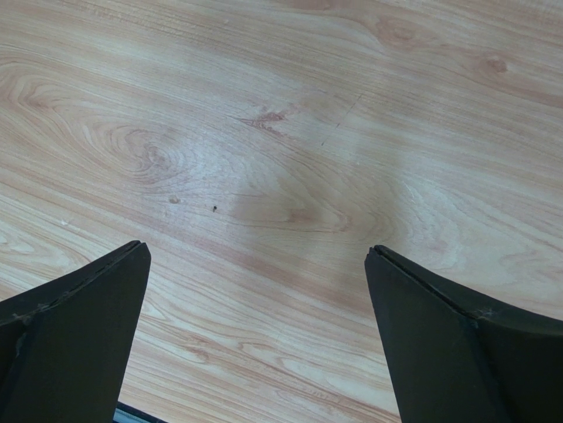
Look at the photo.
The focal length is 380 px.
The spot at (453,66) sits 7.3 inches from the camera.
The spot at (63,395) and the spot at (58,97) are 7.2 inches apart.
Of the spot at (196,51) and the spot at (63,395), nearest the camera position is the spot at (63,395).
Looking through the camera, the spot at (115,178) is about 8.4 inches away.
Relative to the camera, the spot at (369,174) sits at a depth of 7.8 inches.
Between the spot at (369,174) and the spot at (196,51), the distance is 4.4 inches.
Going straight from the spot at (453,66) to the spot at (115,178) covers 7.4 inches.
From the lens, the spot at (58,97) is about 8.2 inches away.
